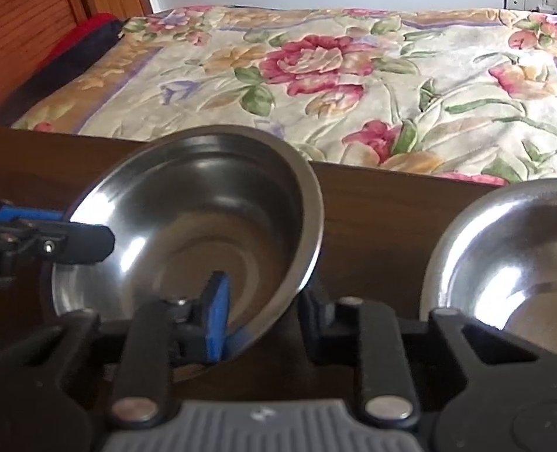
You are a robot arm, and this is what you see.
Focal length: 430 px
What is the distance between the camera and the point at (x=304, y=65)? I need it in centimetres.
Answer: 91.0
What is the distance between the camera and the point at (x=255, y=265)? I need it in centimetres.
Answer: 16.5
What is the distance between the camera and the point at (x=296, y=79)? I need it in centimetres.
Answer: 87.0
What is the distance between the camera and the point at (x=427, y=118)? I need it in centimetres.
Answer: 71.6
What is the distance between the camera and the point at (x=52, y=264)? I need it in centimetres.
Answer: 16.1
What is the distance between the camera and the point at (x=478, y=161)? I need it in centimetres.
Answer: 61.1
